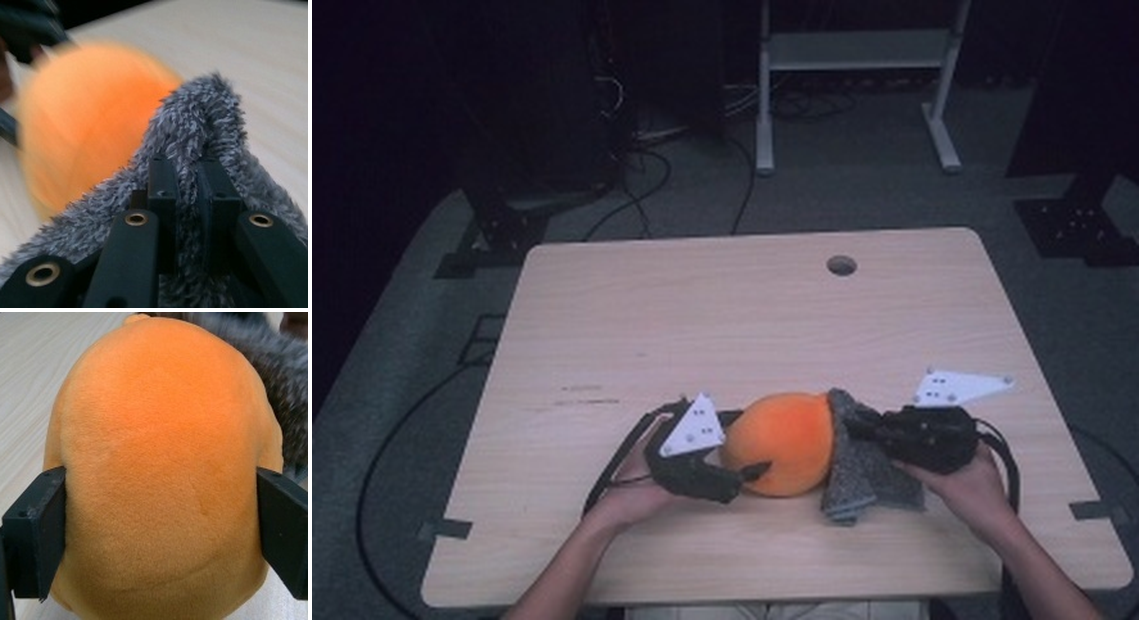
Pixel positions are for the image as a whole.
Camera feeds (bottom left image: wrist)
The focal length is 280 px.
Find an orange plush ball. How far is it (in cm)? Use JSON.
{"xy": [159, 460], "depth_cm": 7.8}
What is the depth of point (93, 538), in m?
0.08
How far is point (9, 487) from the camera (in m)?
0.22
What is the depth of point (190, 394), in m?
0.08
